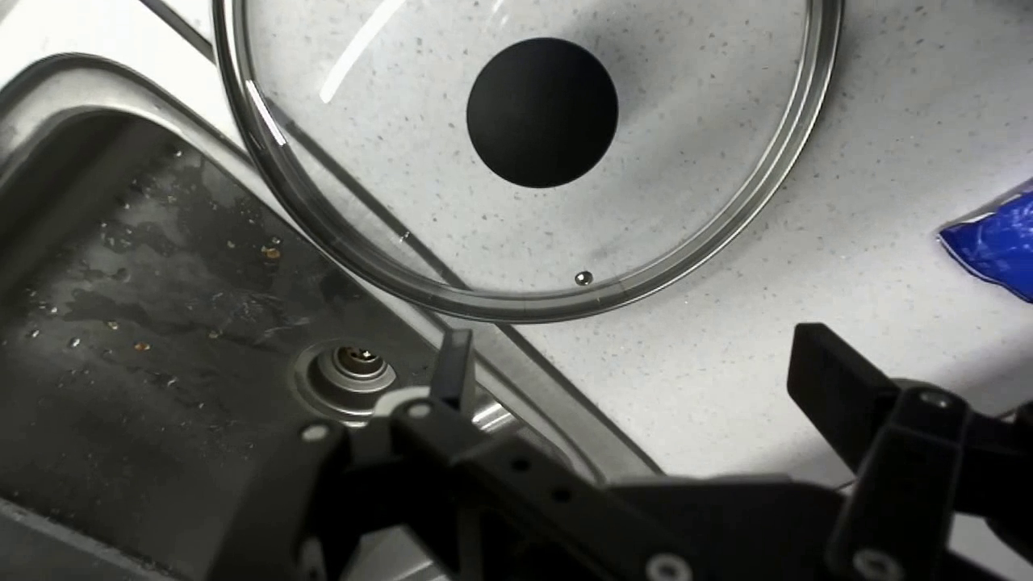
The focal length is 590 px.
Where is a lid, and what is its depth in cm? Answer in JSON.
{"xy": [521, 152], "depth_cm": 23.3}
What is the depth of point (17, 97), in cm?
28.0
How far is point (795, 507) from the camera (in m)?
0.09
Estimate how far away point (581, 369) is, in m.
0.39
